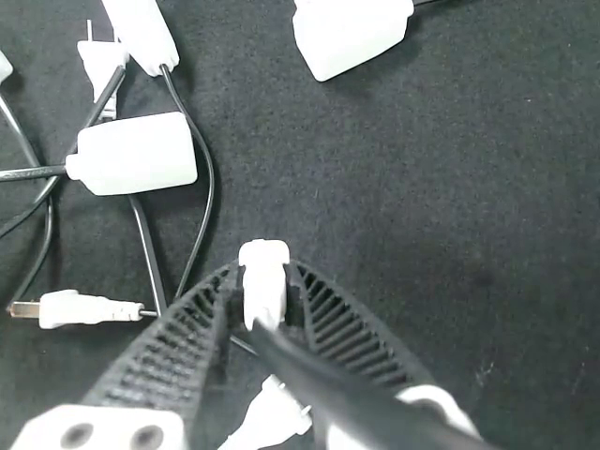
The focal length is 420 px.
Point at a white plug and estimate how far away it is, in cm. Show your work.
Location: (263, 262)
Edges: (243, 285), (285, 281)
Size in pixels = √((285 − 243)² + (285 − 281)²) = 42 px
Physical size ≈ 1.2 cm
Distance from the camera = focal length × physical size / size in pixels = 420 × 1.2 / 42 = 12.0 cm
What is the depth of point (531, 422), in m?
0.160
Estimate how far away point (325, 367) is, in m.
0.085
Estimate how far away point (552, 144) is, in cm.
18.7
